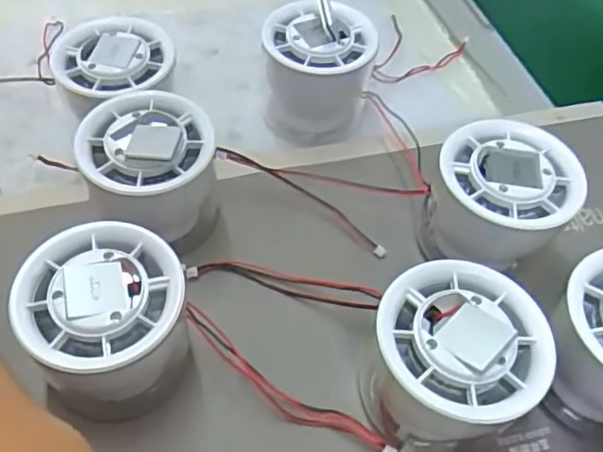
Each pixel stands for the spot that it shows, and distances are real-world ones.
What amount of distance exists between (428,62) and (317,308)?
185 millimetres

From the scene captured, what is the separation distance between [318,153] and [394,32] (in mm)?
108

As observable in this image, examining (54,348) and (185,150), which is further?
(185,150)

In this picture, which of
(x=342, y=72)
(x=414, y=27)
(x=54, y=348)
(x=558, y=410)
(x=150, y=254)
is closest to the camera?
(x=54, y=348)

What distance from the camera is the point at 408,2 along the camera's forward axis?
0.40 meters

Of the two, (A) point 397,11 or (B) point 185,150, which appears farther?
(A) point 397,11

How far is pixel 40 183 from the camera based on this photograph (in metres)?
0.29

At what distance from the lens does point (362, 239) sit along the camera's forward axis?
285 mm

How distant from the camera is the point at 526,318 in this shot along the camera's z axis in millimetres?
210

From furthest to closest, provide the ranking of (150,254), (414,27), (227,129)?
(414,27) > (227,129) > (150,254)

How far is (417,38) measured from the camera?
37.6 cm

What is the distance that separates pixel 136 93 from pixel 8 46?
15.4cm

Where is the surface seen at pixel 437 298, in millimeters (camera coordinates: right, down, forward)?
(47, 25, 212)

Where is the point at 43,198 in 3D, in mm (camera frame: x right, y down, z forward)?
(-127, -14, 286)

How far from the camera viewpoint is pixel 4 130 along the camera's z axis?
0.32 m

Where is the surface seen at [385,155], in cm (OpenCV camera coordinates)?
(4.5, -3.8, 32.4)

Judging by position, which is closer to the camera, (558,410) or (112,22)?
(558,410)

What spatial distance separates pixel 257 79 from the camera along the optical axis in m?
0.35

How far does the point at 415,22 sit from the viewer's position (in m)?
0.39

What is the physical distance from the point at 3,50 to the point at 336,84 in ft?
0.71

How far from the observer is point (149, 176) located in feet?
0.79

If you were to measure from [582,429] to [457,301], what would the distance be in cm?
8.2

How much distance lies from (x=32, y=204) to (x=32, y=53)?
0.12 meters
